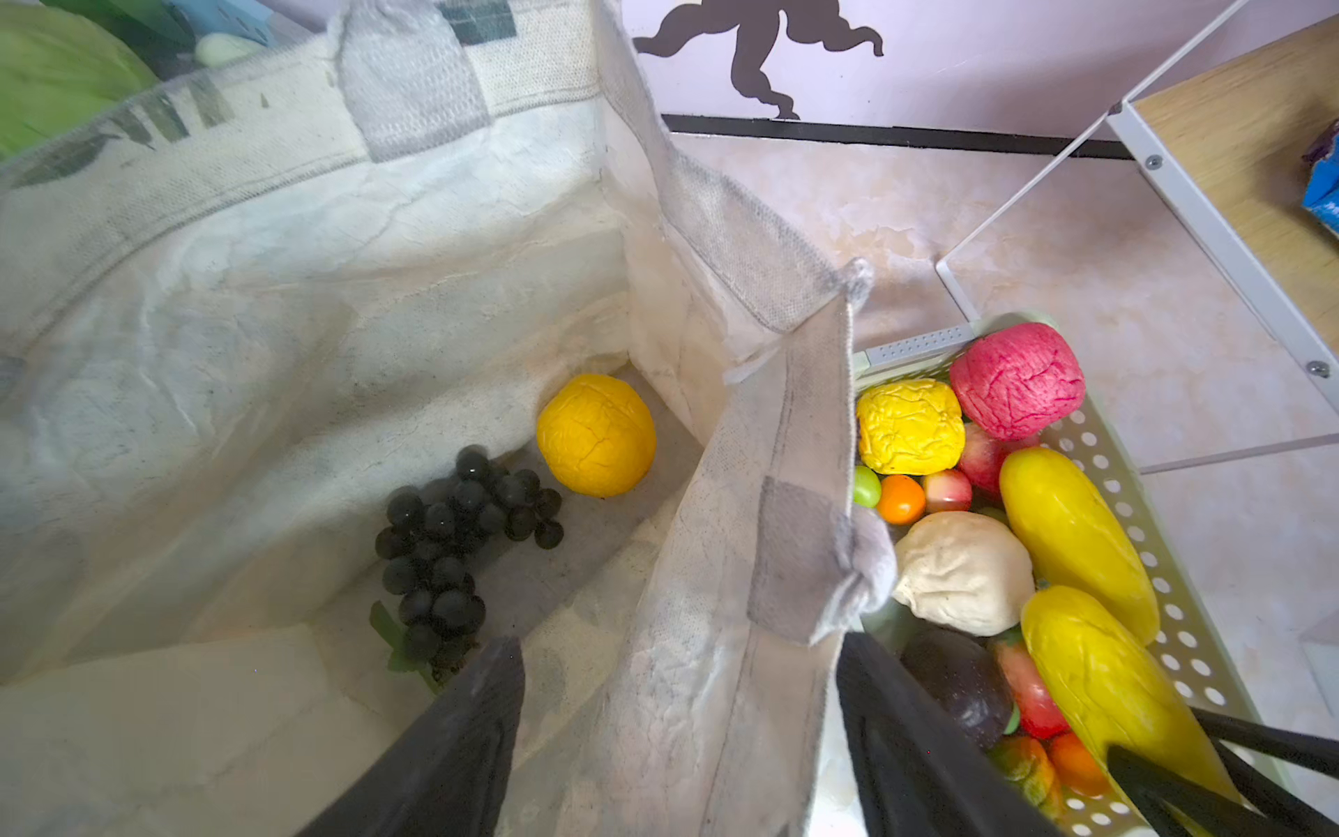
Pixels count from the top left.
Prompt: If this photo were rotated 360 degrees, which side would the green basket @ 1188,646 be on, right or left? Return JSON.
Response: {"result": "right"}

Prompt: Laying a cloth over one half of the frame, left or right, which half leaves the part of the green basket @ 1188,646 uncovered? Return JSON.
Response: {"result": "left"}

